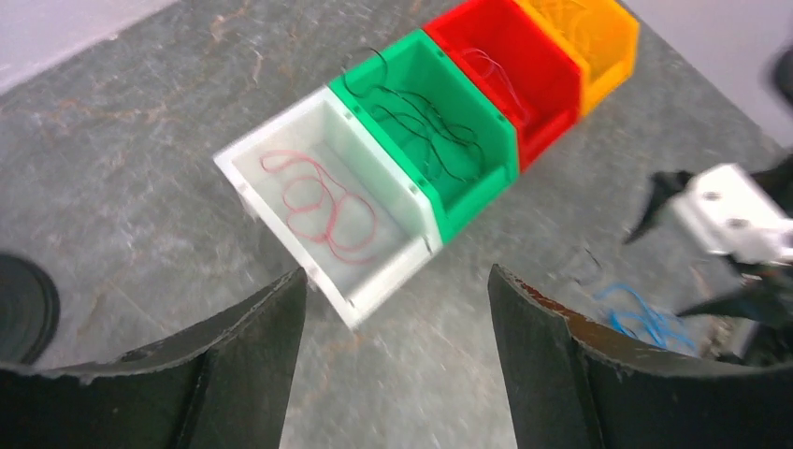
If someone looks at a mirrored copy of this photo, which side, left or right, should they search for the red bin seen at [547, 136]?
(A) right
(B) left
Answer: (B) left
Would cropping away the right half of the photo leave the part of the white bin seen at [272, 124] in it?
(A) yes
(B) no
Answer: (A) yes
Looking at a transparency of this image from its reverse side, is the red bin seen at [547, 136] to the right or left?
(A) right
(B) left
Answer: (B) left
